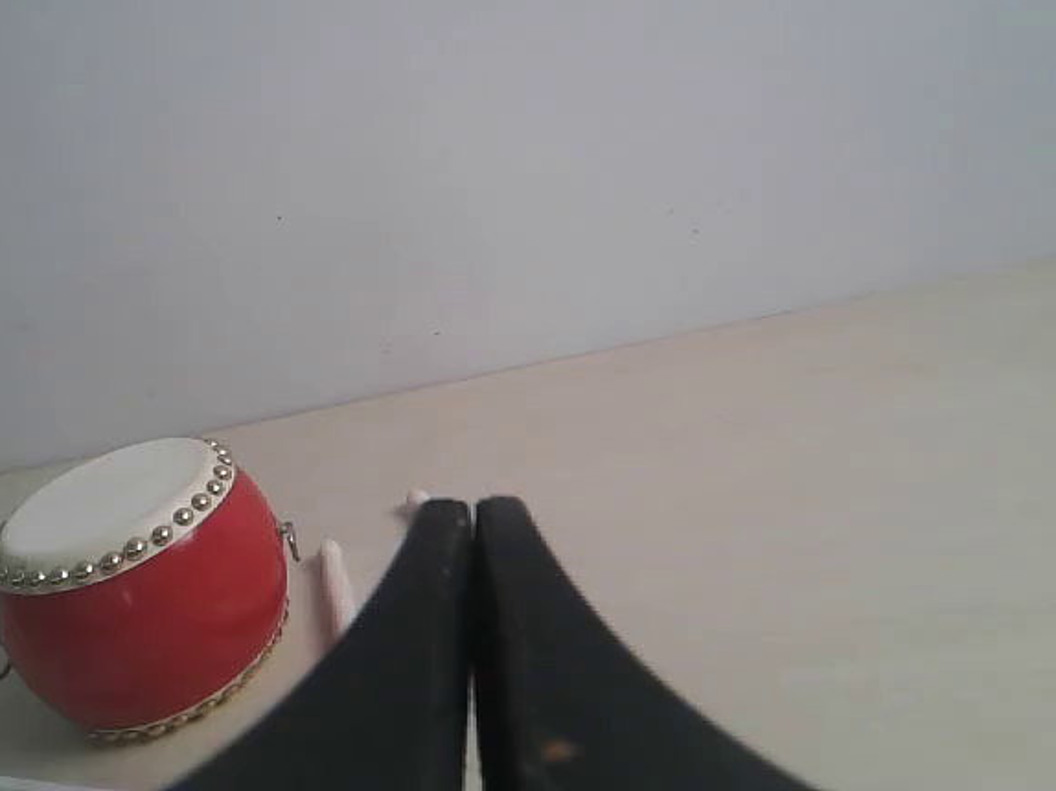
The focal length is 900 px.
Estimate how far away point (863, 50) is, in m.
0.604
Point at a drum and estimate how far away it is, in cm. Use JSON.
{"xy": [138, 598], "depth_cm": 41.2}
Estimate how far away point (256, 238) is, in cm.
69.0
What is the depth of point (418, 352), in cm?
72.2
